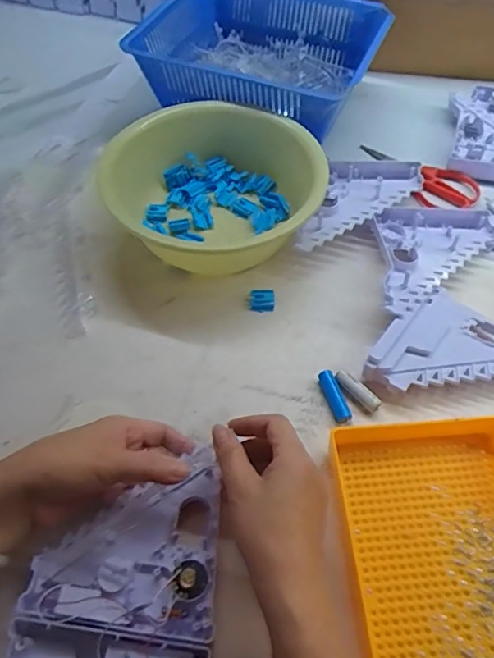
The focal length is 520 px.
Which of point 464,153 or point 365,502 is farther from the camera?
point 464,153

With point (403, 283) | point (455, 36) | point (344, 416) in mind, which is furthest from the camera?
point (455, 36)

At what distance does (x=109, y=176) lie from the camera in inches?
23.58

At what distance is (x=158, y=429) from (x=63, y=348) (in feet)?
0.484

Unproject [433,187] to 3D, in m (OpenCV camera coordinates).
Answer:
(0.236, -0.179, 0.659)

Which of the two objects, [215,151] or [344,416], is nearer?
[344,416]

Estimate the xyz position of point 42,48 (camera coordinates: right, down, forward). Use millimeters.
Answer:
(-318, -435, 807)

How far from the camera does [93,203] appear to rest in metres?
0.599

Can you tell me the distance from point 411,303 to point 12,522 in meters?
0.390

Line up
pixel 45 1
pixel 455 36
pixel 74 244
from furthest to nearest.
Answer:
pixel 45 1 → pixel 455 36 → pixel 74 244

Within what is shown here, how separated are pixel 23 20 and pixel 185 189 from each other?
20.63 inches

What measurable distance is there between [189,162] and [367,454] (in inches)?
15.76

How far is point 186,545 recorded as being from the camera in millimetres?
396

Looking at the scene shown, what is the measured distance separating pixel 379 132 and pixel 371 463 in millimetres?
508

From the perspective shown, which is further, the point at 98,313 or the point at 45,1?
the point at 45,1

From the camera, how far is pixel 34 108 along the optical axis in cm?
73.3

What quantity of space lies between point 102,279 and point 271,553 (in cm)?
34.9

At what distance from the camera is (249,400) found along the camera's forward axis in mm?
483

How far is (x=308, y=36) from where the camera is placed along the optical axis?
2.390ft

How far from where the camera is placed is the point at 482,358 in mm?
487

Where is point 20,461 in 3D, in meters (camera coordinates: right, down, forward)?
(-0.159, 0.093, 0.367)

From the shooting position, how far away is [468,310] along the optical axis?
1.712 feet

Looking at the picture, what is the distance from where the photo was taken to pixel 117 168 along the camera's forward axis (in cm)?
60.0
